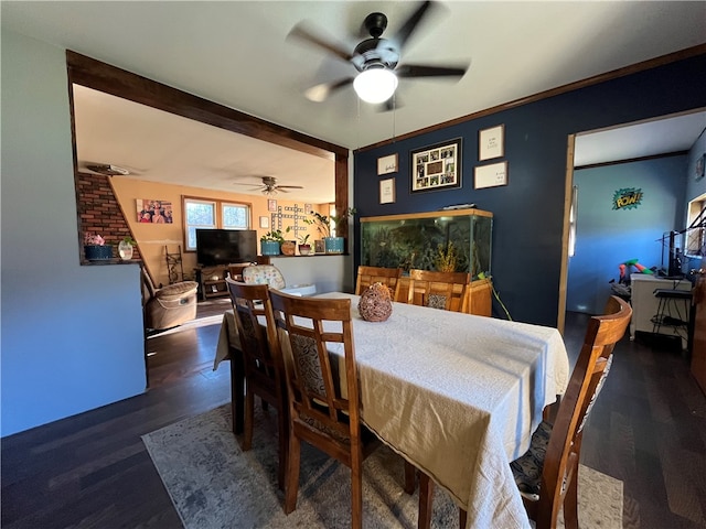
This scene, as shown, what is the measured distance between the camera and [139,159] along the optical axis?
4.22 metres

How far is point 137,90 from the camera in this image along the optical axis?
223 cm

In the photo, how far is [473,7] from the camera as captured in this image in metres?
1.56

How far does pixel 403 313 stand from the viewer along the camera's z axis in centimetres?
173

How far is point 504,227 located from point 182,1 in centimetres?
294

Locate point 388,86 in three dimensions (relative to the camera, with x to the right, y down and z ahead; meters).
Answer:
(0.21, -1.06, 1.71)

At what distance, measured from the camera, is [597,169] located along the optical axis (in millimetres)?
4379

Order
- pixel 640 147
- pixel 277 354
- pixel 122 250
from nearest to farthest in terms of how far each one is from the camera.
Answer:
pixel 277 354
pixel 122 250
pixel 640 147

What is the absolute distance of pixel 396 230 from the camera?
10.9ft

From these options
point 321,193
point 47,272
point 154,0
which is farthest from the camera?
point 321,193

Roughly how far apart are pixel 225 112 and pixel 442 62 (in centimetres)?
195

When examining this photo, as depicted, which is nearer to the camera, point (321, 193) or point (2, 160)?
point (2, 160)

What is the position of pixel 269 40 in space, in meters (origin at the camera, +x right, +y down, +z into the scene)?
(-0.53, -1.42, 1.83)

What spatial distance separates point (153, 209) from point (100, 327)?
14.8 feet

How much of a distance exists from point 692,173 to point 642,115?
7.85 feet

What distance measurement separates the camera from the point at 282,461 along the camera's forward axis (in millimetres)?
1385

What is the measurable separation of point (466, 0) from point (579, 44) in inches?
37.2

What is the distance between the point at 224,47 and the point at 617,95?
9.57ft

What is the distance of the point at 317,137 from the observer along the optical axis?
3.51 metres

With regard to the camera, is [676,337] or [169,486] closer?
[169,486]

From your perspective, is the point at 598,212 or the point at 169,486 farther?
the point at 598,212

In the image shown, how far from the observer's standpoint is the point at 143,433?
5.90ft

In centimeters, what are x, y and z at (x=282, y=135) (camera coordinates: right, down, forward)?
(-77, -143, 319)
